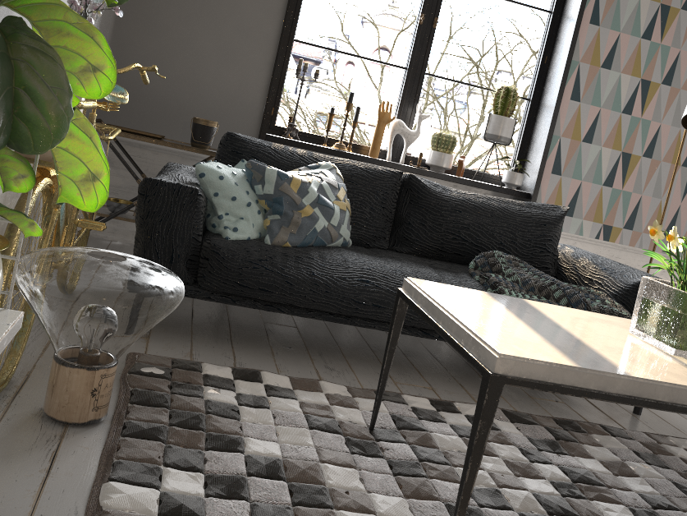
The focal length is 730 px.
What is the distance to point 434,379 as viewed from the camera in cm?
303

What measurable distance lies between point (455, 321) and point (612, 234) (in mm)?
3420

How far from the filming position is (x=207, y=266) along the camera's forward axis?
106 inches

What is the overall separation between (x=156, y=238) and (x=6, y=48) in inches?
61.3

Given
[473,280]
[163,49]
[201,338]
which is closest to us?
[201,338]

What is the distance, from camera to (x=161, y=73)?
13.4 ft

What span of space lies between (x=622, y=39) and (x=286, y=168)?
8.75 feet

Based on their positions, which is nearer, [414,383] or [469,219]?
[414,383]

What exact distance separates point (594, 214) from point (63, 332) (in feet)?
12.6

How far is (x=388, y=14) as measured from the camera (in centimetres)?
3467

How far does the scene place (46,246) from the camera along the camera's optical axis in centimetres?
202

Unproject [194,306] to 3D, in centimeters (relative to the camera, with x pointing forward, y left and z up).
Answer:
(325, 66, -22)

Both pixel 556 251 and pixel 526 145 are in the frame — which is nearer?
pixel 556 251

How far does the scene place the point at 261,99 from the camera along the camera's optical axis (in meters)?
4.23

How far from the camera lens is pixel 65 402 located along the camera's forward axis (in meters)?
1.89

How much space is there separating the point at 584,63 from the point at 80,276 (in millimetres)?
3798

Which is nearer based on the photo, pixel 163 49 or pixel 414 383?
pixel 414 383

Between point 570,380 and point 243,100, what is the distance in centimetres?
306

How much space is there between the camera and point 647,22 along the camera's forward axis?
4604mm

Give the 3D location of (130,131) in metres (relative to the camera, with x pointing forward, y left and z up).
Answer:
(3.97, 1.18, 0.70)

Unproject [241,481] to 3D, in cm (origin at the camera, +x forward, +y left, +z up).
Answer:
(180, 25, -54)

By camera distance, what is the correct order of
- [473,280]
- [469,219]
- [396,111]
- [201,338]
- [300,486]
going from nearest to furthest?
[300,486] < [201,338] < [473,280] < [469,219] < [396,111]

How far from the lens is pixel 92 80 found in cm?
144
